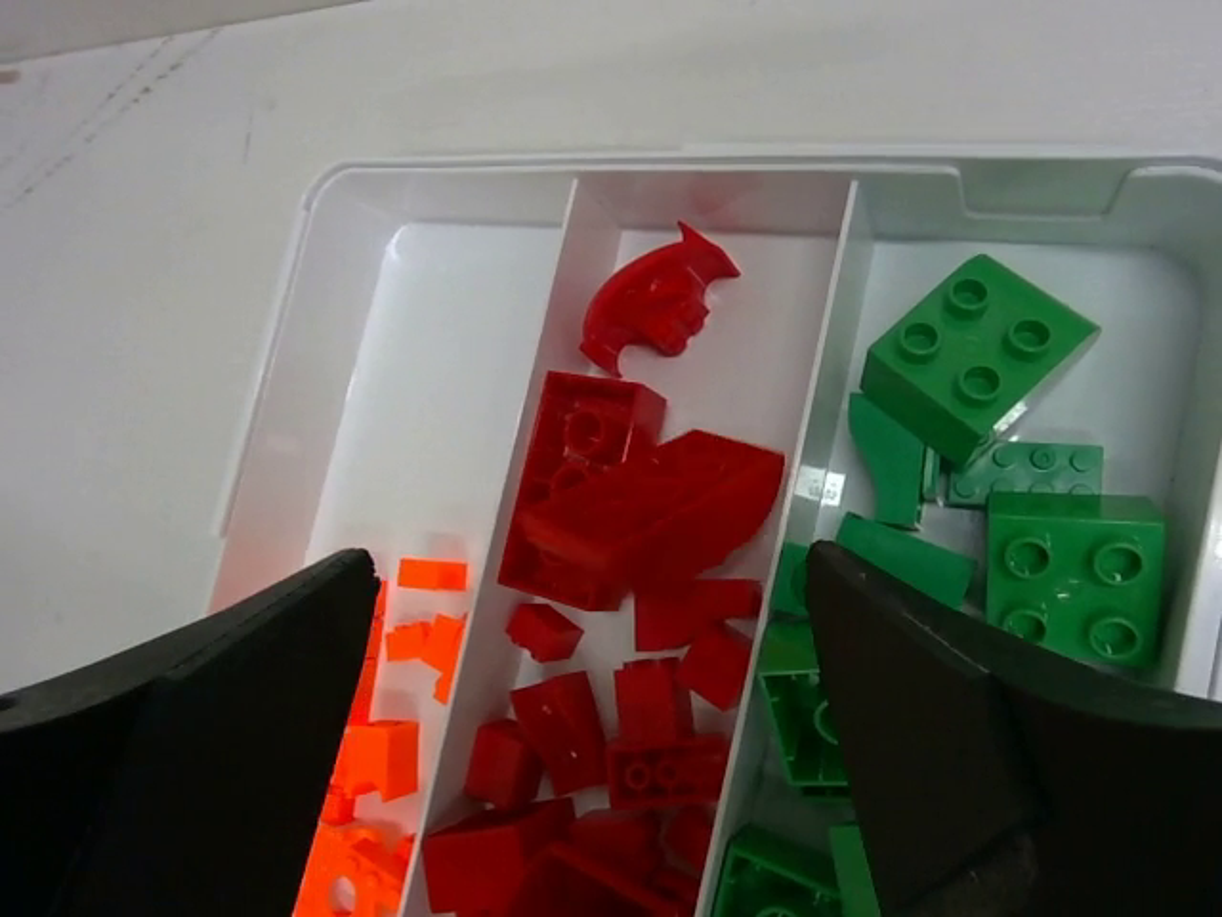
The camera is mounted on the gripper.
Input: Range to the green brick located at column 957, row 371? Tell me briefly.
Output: The camera is 163 millimetres from the green brick located at column 957, row 371.
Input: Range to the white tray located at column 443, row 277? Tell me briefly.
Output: The camera is 275 millimetres from the white tray located at column 443, row 277.
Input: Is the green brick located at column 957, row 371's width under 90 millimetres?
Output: yes
